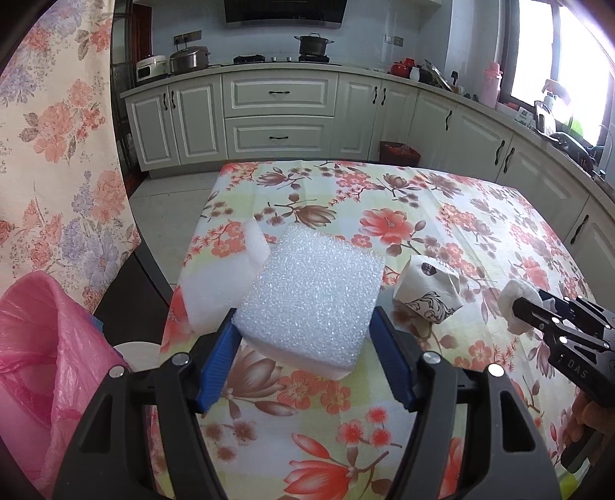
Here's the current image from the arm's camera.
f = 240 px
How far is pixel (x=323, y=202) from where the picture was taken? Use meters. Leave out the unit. 0.334
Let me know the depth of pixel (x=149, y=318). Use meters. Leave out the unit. 0.600
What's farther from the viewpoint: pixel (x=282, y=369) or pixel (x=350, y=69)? pixel (x=350, y=69)
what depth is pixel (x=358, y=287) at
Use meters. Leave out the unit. 0.118
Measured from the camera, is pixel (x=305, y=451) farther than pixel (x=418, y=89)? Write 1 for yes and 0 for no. 0
